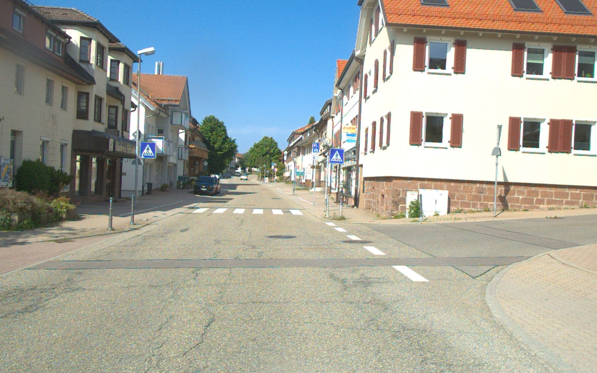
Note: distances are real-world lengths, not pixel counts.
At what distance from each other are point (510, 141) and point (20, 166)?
1984 cm

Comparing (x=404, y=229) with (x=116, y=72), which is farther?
(x=116, y=72)

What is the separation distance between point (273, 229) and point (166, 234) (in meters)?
3.44

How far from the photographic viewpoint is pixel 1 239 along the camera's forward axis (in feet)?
47.4

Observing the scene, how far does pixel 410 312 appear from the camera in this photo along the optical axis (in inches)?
255

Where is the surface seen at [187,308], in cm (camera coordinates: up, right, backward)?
(-140, -133, -670)

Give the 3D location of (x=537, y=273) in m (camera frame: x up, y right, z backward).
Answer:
(-1.35, 3.87, -9.00)

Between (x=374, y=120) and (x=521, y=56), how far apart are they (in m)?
7.30

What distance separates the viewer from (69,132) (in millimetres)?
27866

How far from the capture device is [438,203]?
72.9ft

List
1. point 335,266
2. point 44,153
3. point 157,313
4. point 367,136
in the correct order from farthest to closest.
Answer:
point 367,136
point 44,153
point 335,266
point 157,313

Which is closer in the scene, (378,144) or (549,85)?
(549,85)

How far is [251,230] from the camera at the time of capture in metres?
17.2

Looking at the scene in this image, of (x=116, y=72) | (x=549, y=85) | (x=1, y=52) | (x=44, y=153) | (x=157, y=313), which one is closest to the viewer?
(x=157, y=313)

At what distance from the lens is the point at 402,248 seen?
12.6 metres

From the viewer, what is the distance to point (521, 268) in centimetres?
928

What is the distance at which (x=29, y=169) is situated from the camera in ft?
74.8

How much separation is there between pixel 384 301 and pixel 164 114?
4340 centimetres

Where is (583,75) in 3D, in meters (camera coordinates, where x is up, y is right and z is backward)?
(4.36, 11.75, -22.86)

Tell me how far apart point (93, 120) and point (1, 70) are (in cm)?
847

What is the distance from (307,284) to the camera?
8.24 m

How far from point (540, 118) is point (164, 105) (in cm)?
3390

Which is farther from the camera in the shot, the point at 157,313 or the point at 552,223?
the point at 552,223
